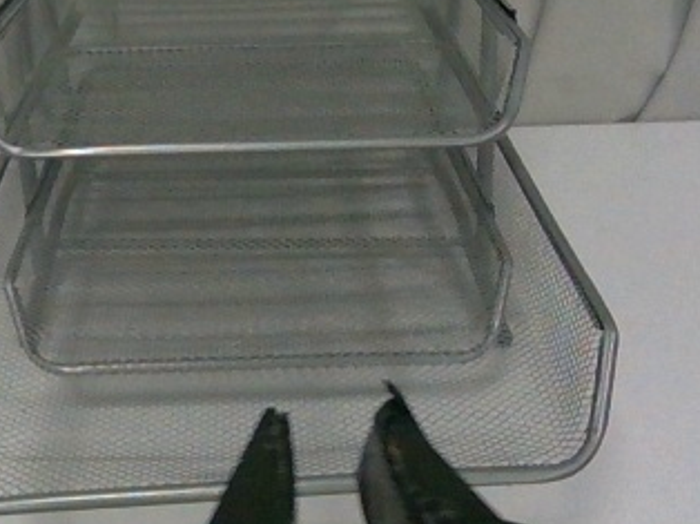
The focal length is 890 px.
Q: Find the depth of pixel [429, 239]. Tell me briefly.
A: From where the picture was taken, pixel [429, 239] is about 62.1 cm away.
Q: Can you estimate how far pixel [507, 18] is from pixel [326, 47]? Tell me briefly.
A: distance from pixel [326, 47] to pixel [507, 18] is roughly 26.2 cm
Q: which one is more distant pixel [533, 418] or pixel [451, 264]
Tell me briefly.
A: Ranking pixel [533, 418] and pixel [451, 264] by depth, the farther comes out as pixel [451, 264].
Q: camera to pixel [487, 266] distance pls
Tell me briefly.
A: The camera sees pixel [487, 266] at a depth of 55.0 cm.
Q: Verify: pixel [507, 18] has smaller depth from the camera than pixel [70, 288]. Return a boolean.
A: true
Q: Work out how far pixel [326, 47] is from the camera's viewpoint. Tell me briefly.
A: Pixel [326, 47] is at a depth of 69.7 cm.
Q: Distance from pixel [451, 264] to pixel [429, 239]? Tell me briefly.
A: The vector from pixel [429, 239] to pixel [451, 264] has a length of 3.2 cm.
